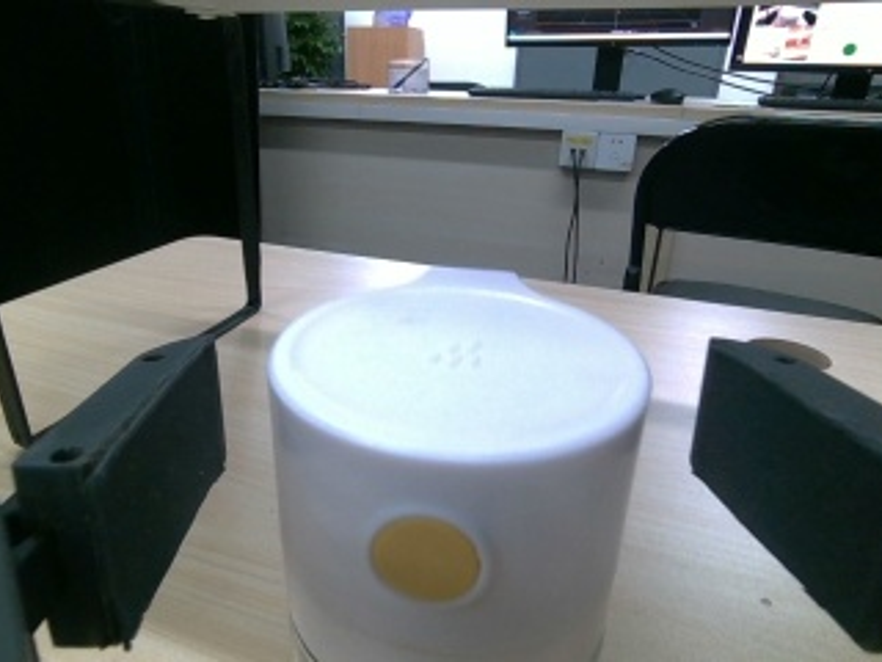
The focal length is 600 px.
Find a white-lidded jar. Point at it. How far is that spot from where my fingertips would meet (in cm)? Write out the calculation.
Where the fingertips would meet: pixel (450, 364), depth ≈ 11.2 cm
White-lidded jar: pixel (458, 393), depth ≈ 8.4 cm
Ahead = object depth − fingertip depth = 8.4 − 11.2 = -2.8 cm
Right of the fingertips ≈ -0.1 cm
Down from the fingertips ≈ 0.2 cm
Total distance = √(ahead² + right² + down²) = √((-2.8)² + (-0.1)² + 0.2²) = 2.8 cm
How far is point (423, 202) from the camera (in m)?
1.596
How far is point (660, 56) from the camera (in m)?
1.785
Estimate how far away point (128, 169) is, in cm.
146.5
